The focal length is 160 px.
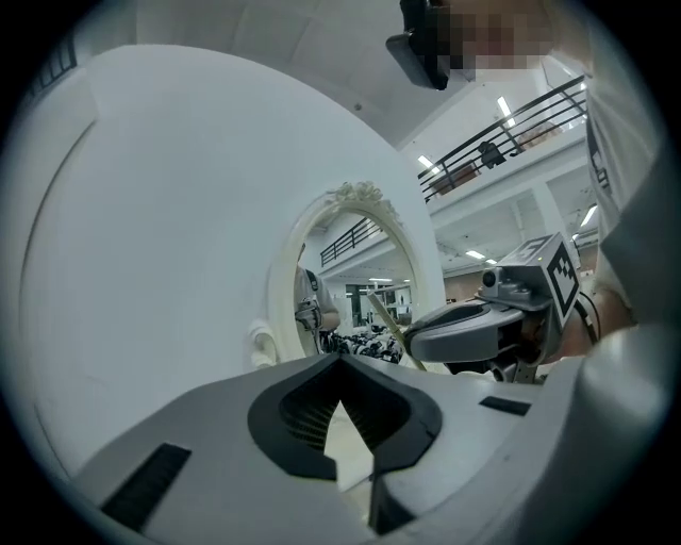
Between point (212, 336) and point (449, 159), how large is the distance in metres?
4.053

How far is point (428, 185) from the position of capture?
2871 millimetres

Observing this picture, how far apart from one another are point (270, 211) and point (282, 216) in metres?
0.033

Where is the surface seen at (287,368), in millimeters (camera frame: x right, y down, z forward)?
(-30, 54, 79)

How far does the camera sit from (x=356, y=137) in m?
0.633

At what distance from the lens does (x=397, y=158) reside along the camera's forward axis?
0.807 meters

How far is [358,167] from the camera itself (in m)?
0.553

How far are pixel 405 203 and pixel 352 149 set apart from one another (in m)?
0.334

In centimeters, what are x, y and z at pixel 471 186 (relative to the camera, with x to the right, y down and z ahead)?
(202.6, -133.1, 190.6)

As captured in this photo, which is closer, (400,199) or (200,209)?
(200,209)

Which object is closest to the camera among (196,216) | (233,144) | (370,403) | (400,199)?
(370,403)

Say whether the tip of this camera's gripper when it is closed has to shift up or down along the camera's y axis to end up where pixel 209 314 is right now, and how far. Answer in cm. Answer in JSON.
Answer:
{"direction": "down", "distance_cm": 3.3}

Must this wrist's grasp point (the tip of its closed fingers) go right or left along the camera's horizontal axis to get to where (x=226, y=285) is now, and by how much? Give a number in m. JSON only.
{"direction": "left", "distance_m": 0.251}

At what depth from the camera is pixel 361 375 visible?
81 millimetres

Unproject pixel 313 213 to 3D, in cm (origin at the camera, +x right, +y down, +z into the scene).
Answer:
(-6.9, -14.9, 38.7)

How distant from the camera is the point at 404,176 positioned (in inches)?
30.42

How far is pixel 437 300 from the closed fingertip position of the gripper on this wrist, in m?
0.642

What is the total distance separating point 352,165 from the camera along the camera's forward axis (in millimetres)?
541

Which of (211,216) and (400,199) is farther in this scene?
(400,199)

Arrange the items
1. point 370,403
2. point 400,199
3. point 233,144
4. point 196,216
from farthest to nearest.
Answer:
point 400,199 > point 233,144 > point 196,216 > point 370,403

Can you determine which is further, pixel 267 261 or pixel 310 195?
pixel 310 195

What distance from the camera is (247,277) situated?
32.0 centimetres

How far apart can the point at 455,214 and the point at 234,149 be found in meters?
2.974

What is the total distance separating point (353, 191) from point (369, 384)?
1.628 feet

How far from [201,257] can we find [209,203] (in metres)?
0.132

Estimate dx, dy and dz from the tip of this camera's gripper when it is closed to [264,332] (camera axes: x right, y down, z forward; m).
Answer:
(-0.154, 0.062, 0.170)

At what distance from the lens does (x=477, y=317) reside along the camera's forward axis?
111 mm
